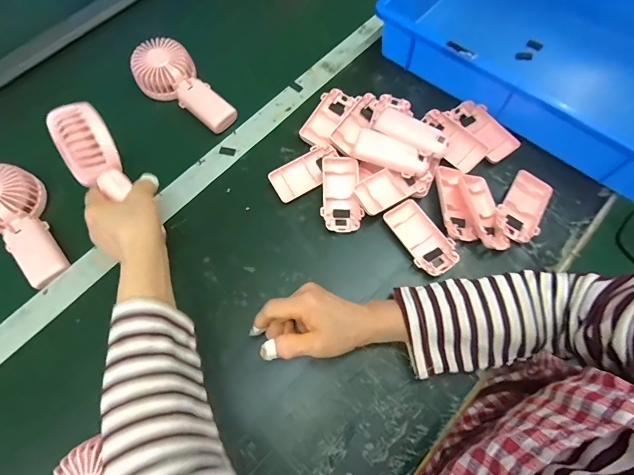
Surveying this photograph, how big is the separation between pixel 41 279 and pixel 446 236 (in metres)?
0.494

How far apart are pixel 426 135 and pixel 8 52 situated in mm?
881

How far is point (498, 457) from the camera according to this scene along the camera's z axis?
0.775 ft

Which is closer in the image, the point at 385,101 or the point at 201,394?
the point at 201,394

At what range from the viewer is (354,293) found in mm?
401

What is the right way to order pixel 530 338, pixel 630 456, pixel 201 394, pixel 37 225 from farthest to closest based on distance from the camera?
pixel 37 225
pixel 530 338
pixel 201 394
pixel 630 456

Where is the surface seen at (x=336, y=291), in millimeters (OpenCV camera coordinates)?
(23, 63, 404)

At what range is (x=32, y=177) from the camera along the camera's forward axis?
18.25 inches

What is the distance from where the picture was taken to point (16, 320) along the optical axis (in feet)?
1.290

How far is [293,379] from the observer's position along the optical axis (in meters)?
0.368

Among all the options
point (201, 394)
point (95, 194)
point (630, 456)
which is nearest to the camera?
point (630, 456)

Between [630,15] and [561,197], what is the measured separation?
0.334m

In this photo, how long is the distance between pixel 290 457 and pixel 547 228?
1.303 ft

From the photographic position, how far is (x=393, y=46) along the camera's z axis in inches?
19.78

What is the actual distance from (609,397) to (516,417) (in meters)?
0.074

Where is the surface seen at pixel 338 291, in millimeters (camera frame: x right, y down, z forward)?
(26, 64, 404)

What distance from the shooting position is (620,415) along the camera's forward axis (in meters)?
0.211

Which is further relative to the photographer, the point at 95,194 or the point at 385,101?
the point at 385,101

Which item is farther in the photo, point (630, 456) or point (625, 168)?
point (625, 168)

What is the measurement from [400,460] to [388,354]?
9.9cm

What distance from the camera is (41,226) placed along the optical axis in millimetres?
442

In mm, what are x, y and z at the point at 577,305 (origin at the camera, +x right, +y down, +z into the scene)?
(236, 62, 310)

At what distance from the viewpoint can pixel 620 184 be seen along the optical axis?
41.7 centimetres
